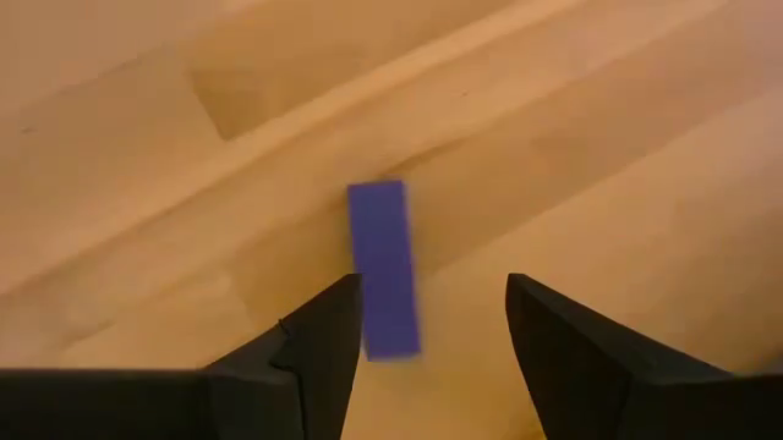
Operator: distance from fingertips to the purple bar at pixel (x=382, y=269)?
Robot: 74 mm from the fingertips.
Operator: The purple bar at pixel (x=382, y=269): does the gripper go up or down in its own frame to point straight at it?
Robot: Move down.
